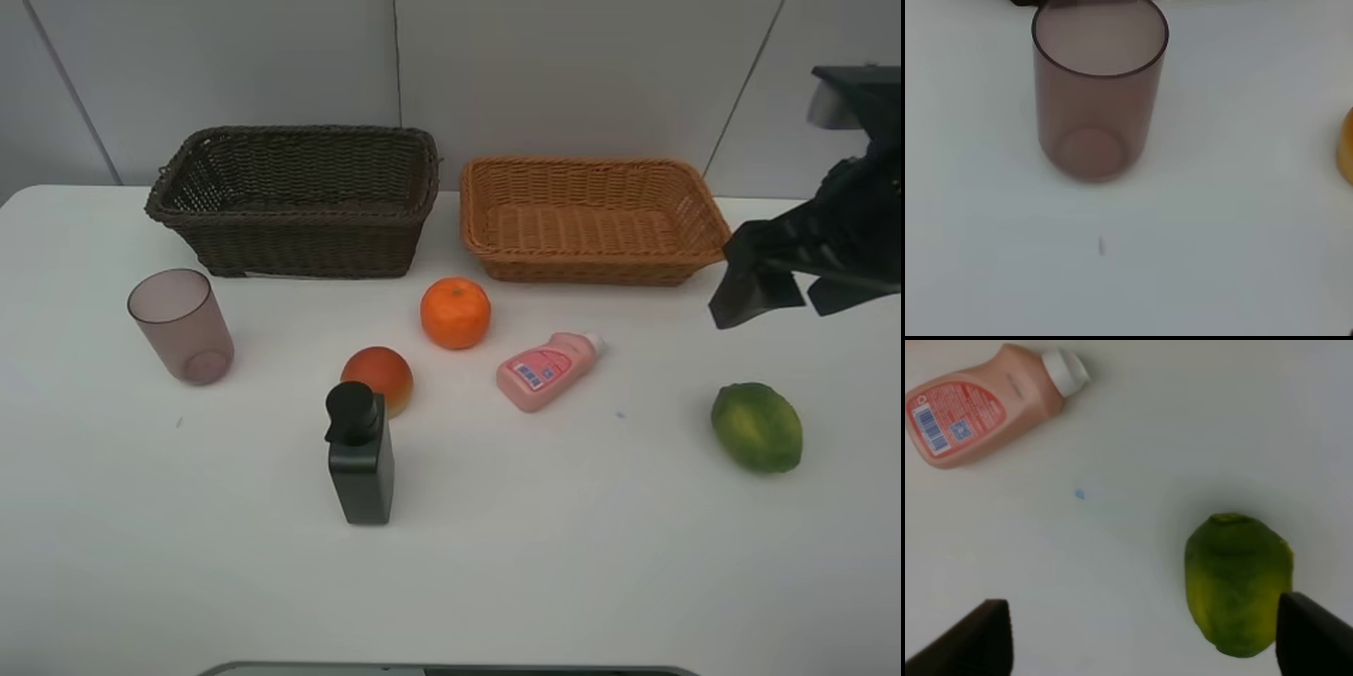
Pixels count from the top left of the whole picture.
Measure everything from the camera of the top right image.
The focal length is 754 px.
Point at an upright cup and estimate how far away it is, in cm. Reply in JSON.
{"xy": [1098, 80], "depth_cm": 35.2}
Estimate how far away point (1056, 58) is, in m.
0.39
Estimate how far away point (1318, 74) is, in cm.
49.8
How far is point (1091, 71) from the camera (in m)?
0.41
